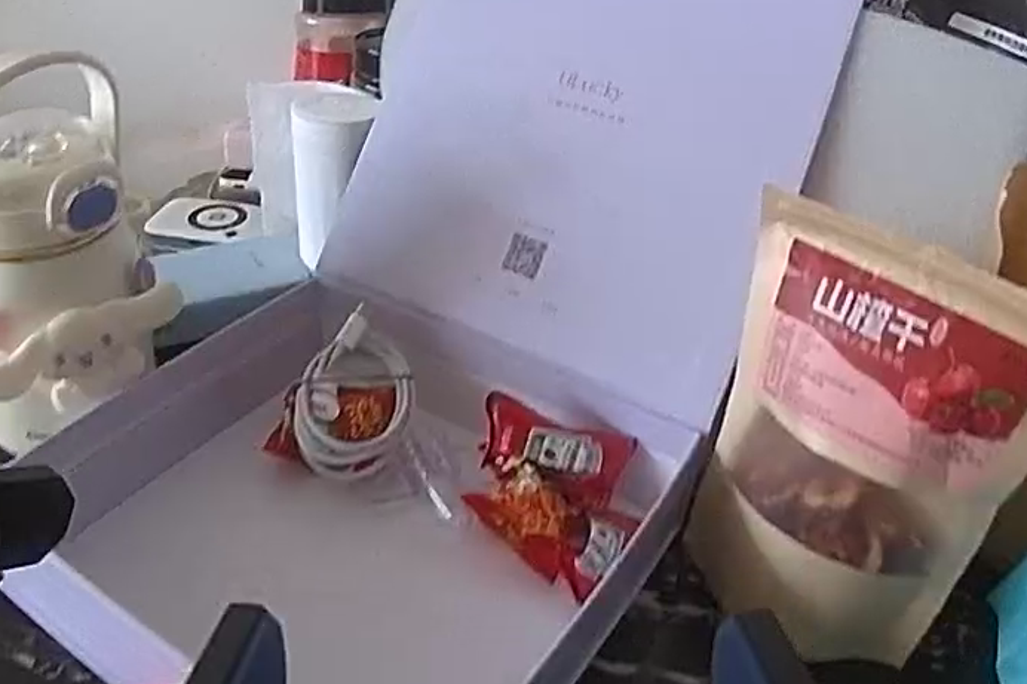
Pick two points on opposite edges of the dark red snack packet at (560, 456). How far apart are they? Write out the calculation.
Real size ≈ 6.3 cm
Endpoints: (488, 431), (621, 477)
Size in the image = √((621 - 488)² + (477 - 431)²) = 141 px
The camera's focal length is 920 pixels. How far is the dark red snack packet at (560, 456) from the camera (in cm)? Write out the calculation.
Distance = focal length × real size / size in the image = 920 × 6.3 / 141 = 41.1 cm
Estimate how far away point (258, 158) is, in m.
0.55
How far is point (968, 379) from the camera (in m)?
0.29
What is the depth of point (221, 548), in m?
0.38
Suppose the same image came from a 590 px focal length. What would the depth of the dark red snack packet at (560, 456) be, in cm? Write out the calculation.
Distance = focal length × real size / size in the image = 590 × 6.3 / 141 = 26.4 cm
